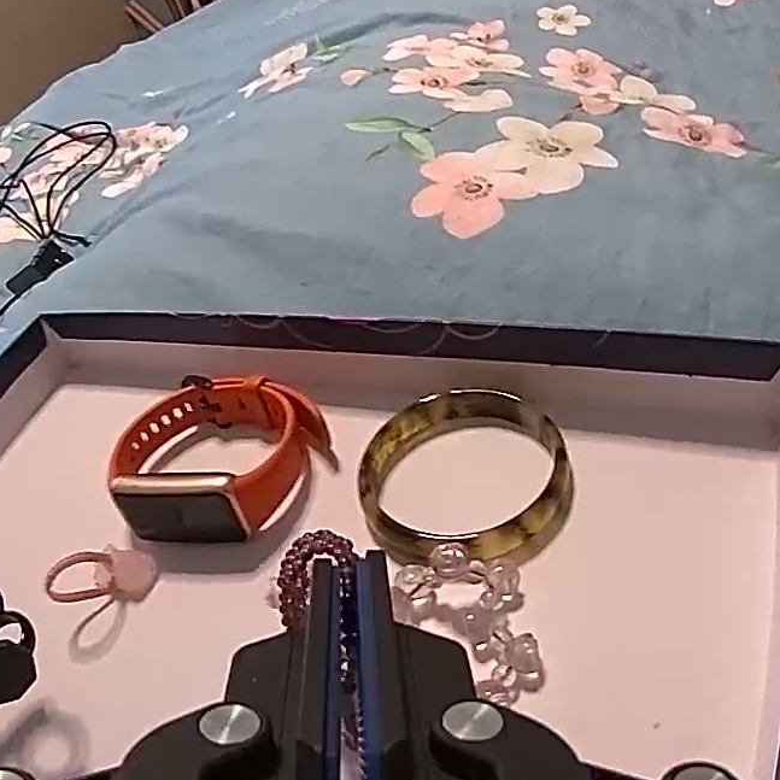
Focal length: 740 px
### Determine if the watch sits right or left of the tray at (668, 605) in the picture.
Left.

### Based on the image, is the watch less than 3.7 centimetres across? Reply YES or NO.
NO.

